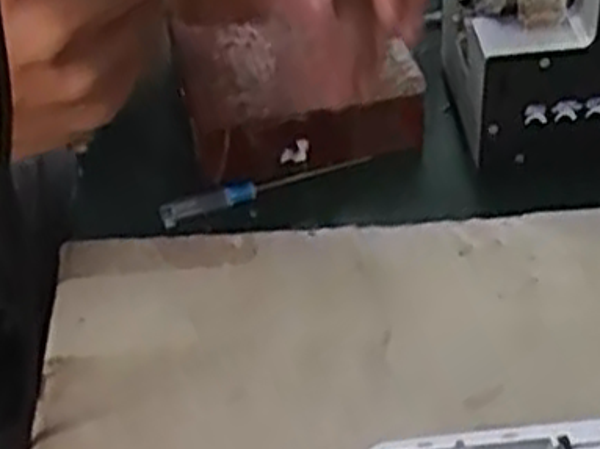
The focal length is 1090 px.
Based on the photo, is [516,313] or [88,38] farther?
[516,313]

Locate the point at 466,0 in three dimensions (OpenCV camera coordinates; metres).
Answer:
(0.092, -0.124, 0.606)

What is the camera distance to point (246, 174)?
604 millimetres

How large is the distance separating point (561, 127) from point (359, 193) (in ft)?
0.370

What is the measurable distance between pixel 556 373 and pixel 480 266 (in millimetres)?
82

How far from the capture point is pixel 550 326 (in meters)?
0.513

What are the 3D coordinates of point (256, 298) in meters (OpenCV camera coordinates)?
(-0.022, 0.036, 0.537)

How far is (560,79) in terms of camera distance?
0.562 m

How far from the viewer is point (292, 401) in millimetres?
486

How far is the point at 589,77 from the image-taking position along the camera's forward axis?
0.561 metres

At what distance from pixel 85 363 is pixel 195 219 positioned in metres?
0.106

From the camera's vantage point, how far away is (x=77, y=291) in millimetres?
552

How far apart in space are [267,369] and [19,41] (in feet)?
0.637

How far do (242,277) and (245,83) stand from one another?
0.116 m

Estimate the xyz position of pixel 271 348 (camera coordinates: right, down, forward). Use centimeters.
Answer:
(-1.3, 5.8, 51.1)

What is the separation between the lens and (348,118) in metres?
0.605

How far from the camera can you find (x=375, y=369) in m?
0.506

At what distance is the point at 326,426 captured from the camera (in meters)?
0.476

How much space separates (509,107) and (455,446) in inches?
8.57

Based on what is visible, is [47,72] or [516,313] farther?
[516,313]
